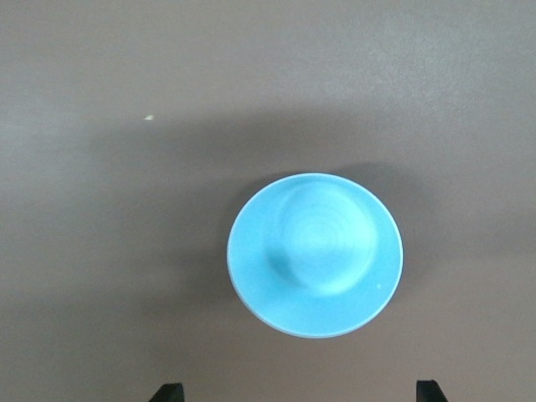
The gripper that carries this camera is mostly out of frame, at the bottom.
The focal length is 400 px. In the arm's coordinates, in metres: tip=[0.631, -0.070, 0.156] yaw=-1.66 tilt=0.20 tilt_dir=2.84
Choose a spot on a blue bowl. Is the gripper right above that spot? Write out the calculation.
Blue bowl: at (316, 251)
Where the gripper would land: (319, 258)
Error right in the image ≈ -0.002 m
Error up in the image ≈ 0.005 m
Image right, in the arm's axes = (cos(yaw), sin(yaw)) = (cos(-1.66), sin(-1.66)) = (-0.089, -0.996)
Image up, in the arm's axes = (-sin(yaw), cos(yaw)) = (0.996, -0.089)
Move = error right × image right + error up × image up = -0.002 × (-0.089, -0.996) + 0.005 × (0.996, -0.089) = (0.005, 0.002) m
Goal = tip + move = (0.631, -0.070) + (0.005, 0.002) = (0.636, -0.068) m
Distance to move = √(0.005² + 0.002²) = 0.005 m
Lined up (within 0.02 m)? 0.005 < 0.02, so yes
